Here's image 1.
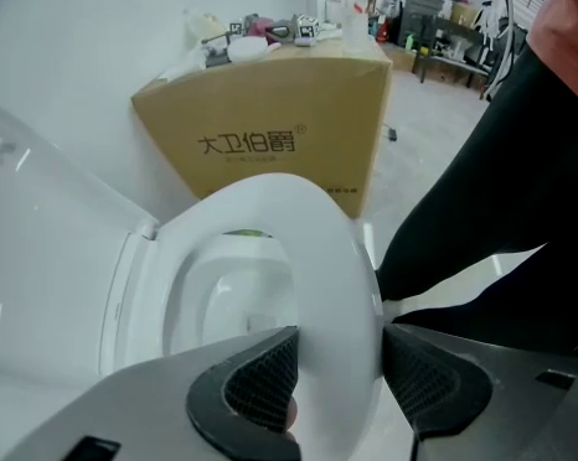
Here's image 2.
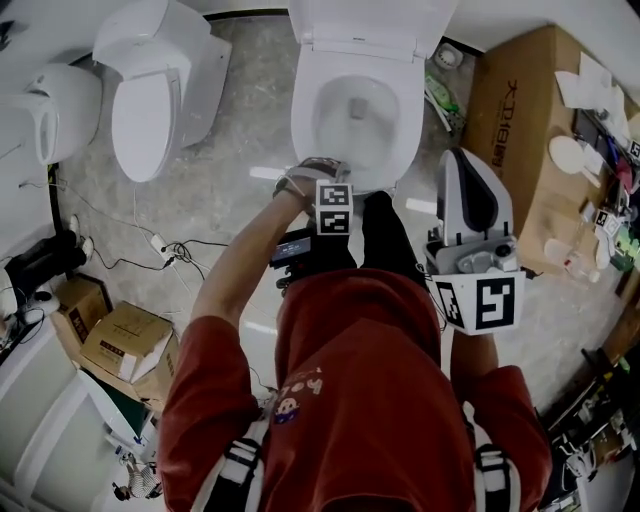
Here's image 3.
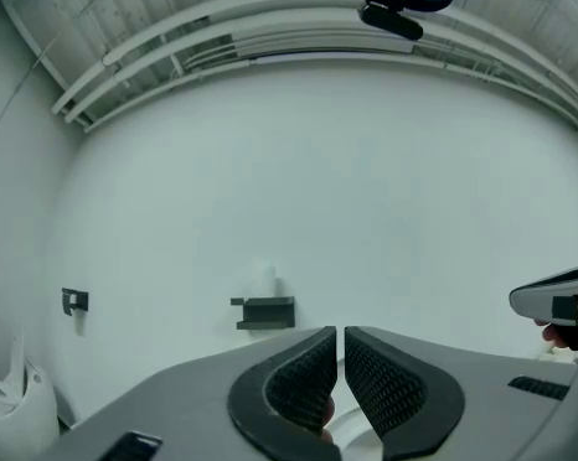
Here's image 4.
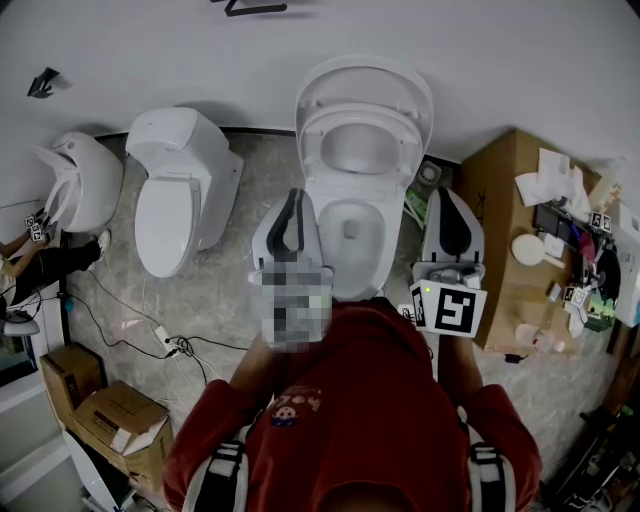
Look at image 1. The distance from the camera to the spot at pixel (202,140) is 57 cm.
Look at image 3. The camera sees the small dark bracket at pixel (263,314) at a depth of 52 cm.
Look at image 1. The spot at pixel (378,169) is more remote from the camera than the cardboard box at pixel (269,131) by 38 cm.
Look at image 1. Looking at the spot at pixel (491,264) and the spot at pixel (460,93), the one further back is the spot at pixel (460,93).
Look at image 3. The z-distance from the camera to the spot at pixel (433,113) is 71 cm.
